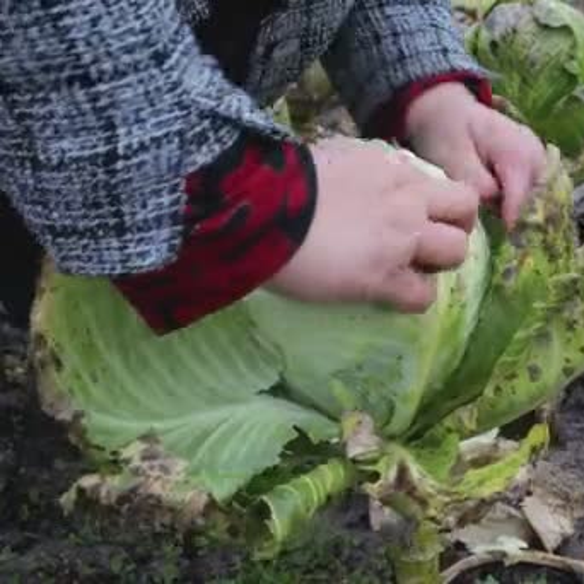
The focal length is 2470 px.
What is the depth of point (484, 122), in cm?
162.1
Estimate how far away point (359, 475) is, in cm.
144.8
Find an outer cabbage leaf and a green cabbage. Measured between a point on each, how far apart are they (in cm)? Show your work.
Outer cabbage leaf: pixel (166, 383), depth ≈ 148.5 cm
Green cabbage: pixel (335, 379), depth ≈ 147.1 cm
Gap in the image plane ≈ 10.3 cm
Depth gap = 148.5 - 147.1 = 1.4 cm
Distance = sqrt(gap in the image plane^2 + depth gap^2) = sqrt(10.3^2 + 1.4^2) = 10.4 cm
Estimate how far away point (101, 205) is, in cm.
134.2
